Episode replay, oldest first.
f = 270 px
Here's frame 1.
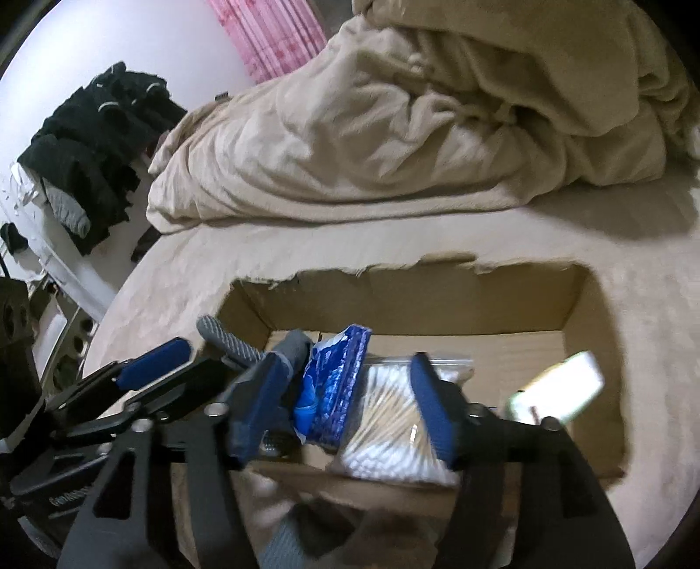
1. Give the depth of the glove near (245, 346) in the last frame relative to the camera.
180 mm from the camera.
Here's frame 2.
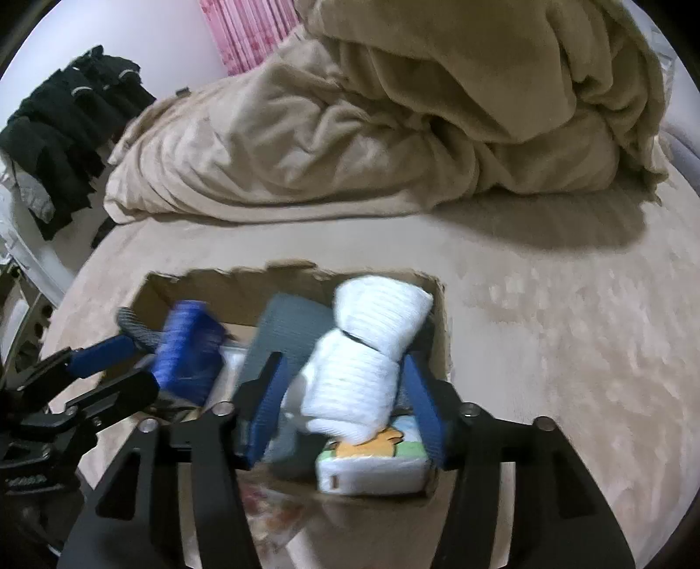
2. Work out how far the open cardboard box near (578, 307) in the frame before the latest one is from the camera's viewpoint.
Close to 126 mm.
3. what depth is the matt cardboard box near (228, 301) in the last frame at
It's roughly 210 mm from the lens.
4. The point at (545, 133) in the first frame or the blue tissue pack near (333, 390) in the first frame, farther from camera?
I think the point at (545, 133) in the first frame.
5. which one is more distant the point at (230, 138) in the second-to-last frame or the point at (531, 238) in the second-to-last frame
The point at (230, 138) in the second-to-last frame is more distant.
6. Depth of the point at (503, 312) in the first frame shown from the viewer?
Around 153 mm.
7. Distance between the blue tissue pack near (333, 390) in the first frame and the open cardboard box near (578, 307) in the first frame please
About 164 mm apart.
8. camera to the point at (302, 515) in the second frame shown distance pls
Estimated at 123 mm.
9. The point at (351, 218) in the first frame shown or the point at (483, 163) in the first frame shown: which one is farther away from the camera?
The point at (351, 218) in the first frame shown is further away.
